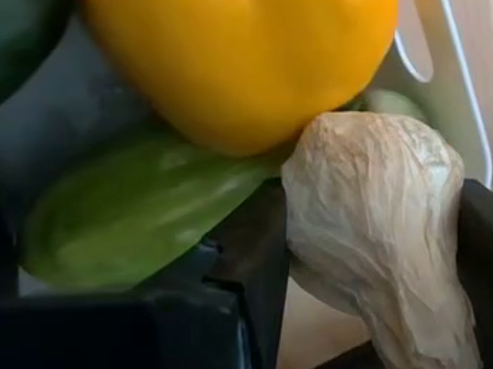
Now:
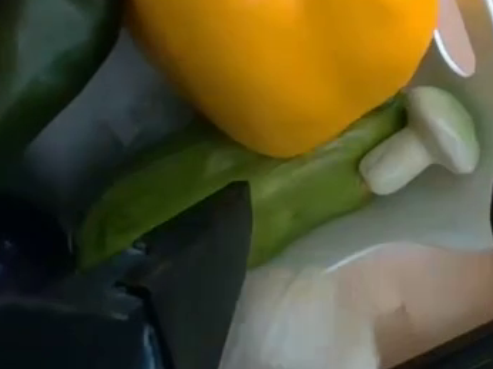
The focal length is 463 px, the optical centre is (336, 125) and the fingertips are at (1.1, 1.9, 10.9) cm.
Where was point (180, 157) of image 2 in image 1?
[133, 153]
